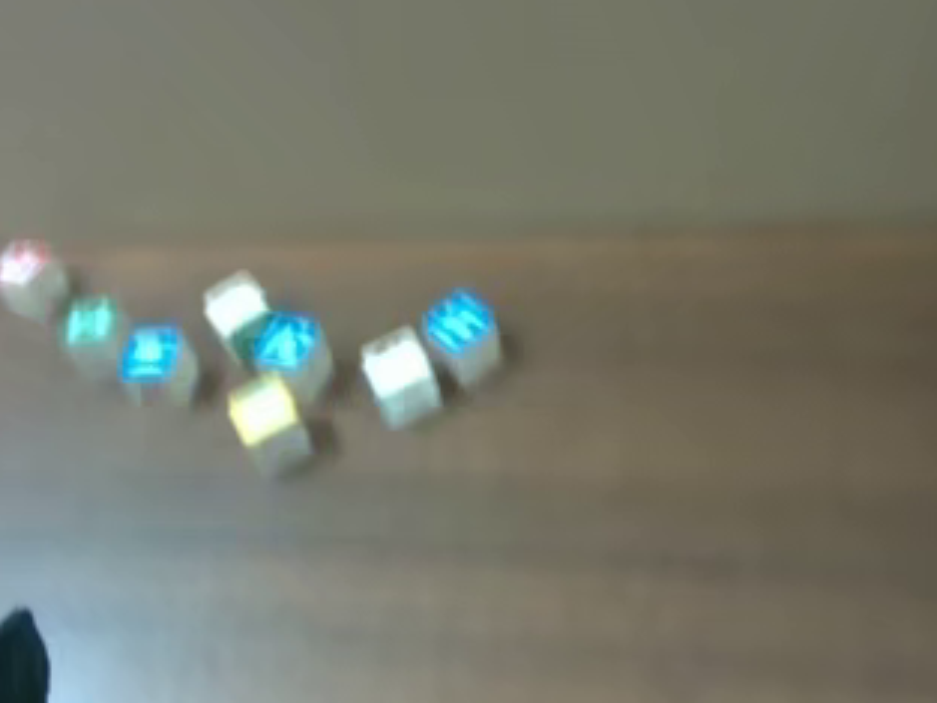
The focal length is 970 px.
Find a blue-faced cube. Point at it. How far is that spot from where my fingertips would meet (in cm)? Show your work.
Where the fingertips would meet: pixel (512, 677), depth ~ 9.5 cm
Blue-faced cube: pixel (459, 321), depth ~ 52.5 cm
Ahead = object depth - fingertip depth = 52.5 - 9.5 = 43.0 cm
Right of the fingertips ~ -2.9 cm
Down from the fingertips ~ -3.5 cm
Distance = sqrt(ahead**2 + right**2 + down**2) = sqrt(43.0**2 + (-2.9)**2 + (-3.5)**2) = 43.2 cm
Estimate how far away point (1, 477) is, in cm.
53.7
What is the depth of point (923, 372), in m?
0.498
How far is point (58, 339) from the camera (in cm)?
60.7
